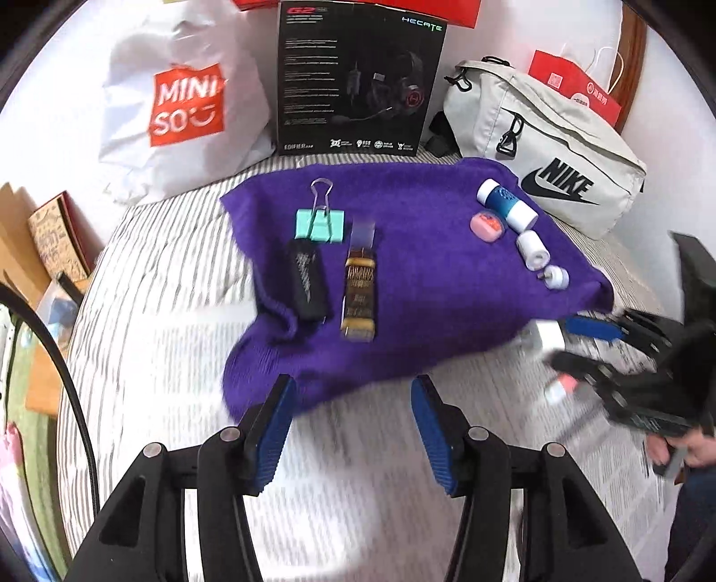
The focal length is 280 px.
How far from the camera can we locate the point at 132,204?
0.833 feet

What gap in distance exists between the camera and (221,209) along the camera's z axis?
26.4cm

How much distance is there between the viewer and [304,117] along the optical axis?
293 mm

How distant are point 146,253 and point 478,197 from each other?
1.264ft

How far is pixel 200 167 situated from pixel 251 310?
0.20 m

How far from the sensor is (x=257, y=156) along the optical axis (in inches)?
12.19

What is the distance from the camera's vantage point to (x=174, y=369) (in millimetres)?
160

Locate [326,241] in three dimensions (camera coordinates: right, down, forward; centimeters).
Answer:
(-2.4, -6.0, 23.4)

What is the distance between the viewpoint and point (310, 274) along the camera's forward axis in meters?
0.20

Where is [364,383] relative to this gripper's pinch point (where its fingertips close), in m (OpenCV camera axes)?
(0.007, 0.011, 0.037)

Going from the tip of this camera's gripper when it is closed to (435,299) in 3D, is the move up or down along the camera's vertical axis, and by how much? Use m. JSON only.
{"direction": "up", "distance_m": 0.044}

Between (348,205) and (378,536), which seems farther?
(348,205)

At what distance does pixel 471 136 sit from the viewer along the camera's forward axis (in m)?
0.32

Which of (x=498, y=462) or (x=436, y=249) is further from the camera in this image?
(x=436, y=249)

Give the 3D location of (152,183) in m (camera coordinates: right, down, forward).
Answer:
(-0.242, -0.153, 0.238)

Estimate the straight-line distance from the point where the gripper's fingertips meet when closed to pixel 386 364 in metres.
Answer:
0.03

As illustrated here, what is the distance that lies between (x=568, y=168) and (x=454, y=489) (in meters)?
0.43

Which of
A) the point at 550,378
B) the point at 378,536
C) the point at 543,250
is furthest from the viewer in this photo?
the point at 543,250

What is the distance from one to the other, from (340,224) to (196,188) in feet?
0.70

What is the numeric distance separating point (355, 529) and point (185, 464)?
0.11 meters

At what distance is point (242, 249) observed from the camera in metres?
0.18

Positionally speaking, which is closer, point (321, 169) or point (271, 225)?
point (271, 225)

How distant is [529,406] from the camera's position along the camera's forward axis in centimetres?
16.9

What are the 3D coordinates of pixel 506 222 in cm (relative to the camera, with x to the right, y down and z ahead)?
(17.4, -10.1, 26.8)

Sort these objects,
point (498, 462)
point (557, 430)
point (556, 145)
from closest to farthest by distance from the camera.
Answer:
point (498, 462) < point (557, 430) < point (556, 145)

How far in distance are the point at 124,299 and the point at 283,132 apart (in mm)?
282

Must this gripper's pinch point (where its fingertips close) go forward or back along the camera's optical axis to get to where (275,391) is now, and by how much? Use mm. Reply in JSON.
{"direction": "back", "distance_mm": 29}
